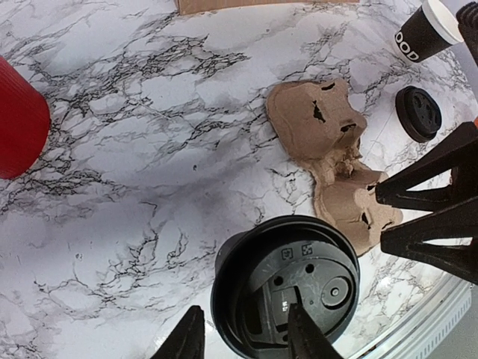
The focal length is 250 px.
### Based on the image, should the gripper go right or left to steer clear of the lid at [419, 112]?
left

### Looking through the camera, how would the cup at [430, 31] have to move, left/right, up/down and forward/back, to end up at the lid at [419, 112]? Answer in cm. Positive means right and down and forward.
(-2.5, 12.2, 3.6)

